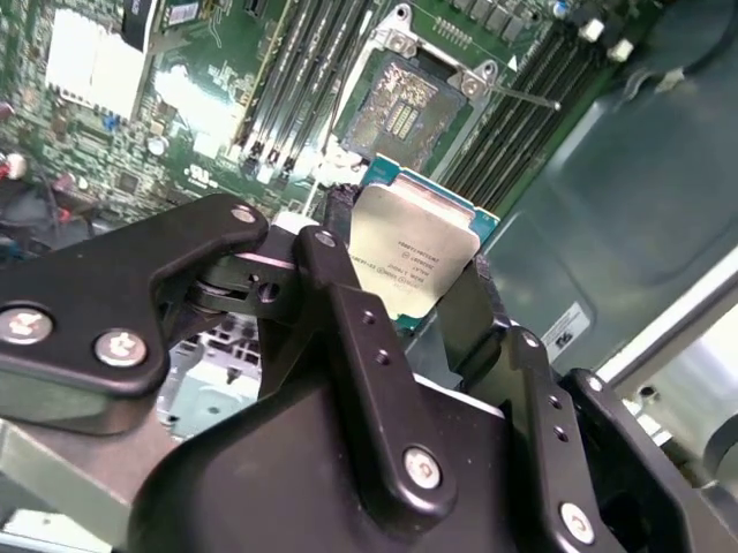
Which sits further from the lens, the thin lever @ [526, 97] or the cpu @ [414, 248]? The thin lever, I'd say.
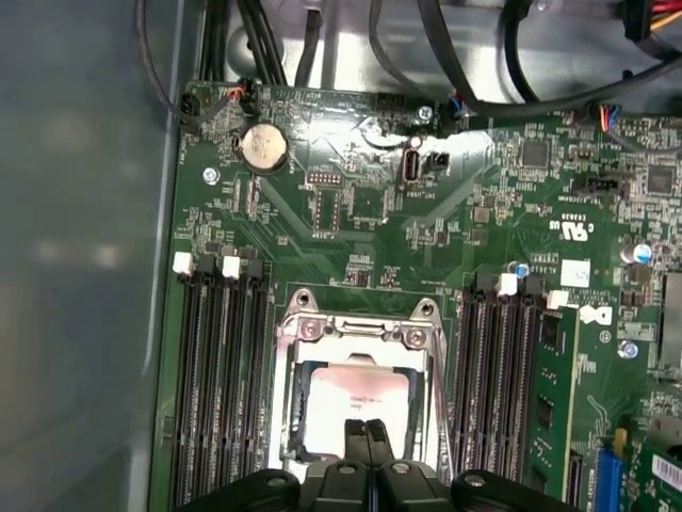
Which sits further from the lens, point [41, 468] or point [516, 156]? Point [516, 156], I'd say.
